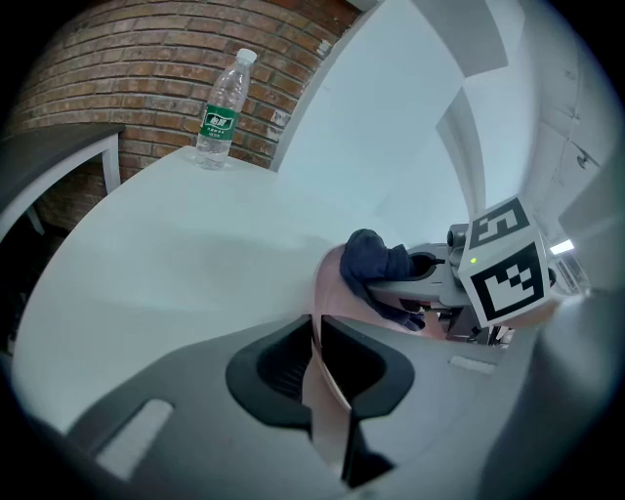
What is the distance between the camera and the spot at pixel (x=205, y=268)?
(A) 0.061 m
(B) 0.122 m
B

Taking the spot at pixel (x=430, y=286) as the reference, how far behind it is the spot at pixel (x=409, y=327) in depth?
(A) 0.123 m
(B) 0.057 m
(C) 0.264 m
B

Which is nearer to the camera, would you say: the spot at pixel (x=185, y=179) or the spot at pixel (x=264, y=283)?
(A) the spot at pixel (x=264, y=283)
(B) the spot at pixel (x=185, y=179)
A

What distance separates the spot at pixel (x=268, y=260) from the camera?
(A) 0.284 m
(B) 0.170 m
B

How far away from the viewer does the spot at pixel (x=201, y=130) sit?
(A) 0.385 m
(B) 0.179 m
B

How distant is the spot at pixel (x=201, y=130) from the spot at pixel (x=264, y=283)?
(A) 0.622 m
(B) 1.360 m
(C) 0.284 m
C

